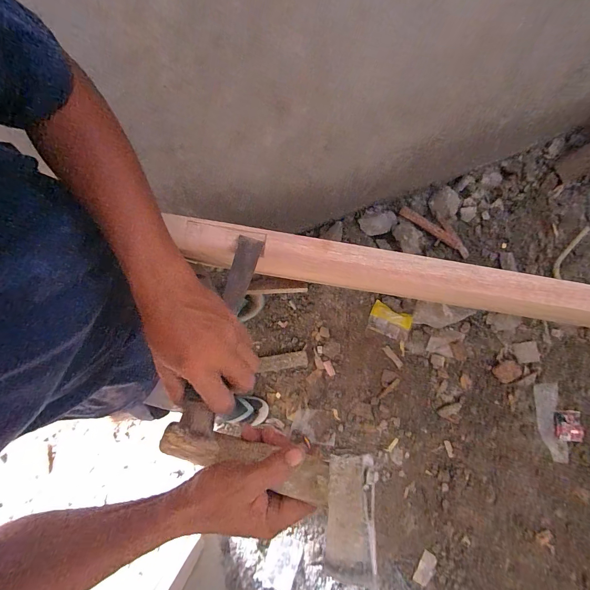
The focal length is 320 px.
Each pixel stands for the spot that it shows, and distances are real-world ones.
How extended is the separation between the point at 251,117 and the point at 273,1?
0.216 metres

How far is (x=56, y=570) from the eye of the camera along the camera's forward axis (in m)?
0.283

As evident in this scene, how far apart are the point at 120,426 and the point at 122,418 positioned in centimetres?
2.7

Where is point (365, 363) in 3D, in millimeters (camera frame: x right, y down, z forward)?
(253, 245, 1162)

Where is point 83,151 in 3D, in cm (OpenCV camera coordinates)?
(-17.8, -12.0, 27.3)

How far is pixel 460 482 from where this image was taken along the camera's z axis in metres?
1.082

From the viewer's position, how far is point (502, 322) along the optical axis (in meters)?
1.179

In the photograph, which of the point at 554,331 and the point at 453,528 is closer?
the point at 453,528

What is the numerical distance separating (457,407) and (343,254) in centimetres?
99.5

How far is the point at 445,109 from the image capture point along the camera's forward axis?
2.702 ft

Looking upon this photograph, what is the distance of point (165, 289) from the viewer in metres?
0.287

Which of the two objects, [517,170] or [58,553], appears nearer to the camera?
[58,553]

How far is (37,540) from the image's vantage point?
292 millimetres

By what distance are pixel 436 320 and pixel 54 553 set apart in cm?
114.3

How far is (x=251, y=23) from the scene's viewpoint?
1.471ft

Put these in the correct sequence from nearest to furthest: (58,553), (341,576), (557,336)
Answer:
(341,576), (58,553), (557,336)

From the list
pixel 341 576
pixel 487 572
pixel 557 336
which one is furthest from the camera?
pixel 557 336

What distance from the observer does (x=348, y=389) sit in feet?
3.732

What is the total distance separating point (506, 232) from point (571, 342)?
0.452 m

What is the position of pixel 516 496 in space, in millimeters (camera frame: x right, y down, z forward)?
(731, 665, 1074)

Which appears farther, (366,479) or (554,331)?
(554,331)

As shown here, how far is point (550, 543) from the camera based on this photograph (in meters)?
1.037

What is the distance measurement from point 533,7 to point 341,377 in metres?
1.038
